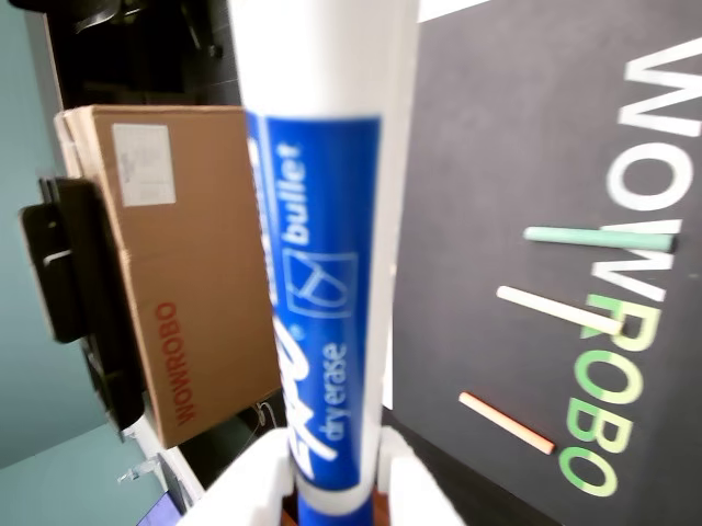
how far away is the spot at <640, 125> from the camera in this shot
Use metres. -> 0.215 metres.
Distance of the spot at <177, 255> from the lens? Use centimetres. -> 40.6 centimetres.
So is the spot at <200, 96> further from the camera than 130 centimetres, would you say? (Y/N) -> Y.
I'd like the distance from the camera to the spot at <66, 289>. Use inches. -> 15.3 inches.
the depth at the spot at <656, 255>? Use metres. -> 0.224 metres.
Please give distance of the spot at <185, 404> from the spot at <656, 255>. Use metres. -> 0.477 metres.
